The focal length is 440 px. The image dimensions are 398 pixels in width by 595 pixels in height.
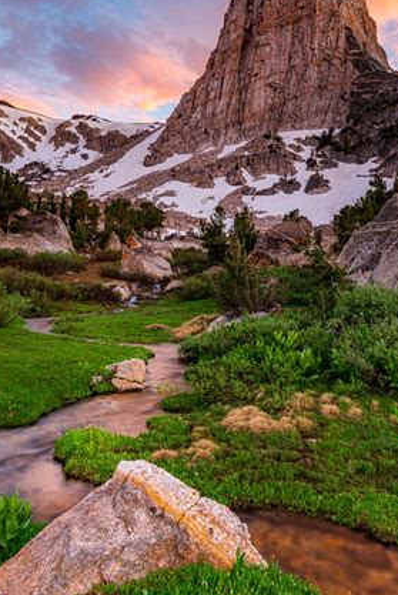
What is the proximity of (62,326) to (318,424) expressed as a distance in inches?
710

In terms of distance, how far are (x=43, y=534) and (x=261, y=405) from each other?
6984 millimetres

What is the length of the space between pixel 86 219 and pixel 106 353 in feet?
212

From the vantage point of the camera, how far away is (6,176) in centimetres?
5995

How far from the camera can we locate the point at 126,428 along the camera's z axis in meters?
11.5

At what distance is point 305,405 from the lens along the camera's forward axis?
11.3m

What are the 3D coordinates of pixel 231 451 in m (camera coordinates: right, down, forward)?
(0.69, 3.05, 9.36)

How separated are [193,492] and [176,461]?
328 centimetres

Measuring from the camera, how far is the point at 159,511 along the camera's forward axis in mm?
5355

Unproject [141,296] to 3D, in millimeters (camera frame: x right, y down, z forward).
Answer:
(-5143, -328, 41644)

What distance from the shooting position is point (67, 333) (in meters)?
24.2

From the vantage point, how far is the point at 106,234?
6576 cm

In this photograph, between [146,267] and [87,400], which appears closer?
[87,400]

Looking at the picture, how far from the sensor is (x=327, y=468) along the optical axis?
8.56 metres

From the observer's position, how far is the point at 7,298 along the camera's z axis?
24148 millimetres

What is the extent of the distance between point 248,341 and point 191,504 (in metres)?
10.3

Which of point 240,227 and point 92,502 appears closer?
point 92,502

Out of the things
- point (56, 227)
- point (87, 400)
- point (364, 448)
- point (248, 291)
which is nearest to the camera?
point (364, 448)

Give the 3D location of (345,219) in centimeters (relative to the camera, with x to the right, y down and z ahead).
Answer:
(2166, -1165, 6296)

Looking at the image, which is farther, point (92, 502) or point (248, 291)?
point (248, 291)

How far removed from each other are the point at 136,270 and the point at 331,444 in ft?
133

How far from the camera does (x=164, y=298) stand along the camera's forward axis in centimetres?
3926

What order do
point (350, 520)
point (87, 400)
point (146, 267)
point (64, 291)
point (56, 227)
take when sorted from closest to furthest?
point (350, 520) < point (87, 400) < point (64, 291) < point (146, 267) < point (56, 227)
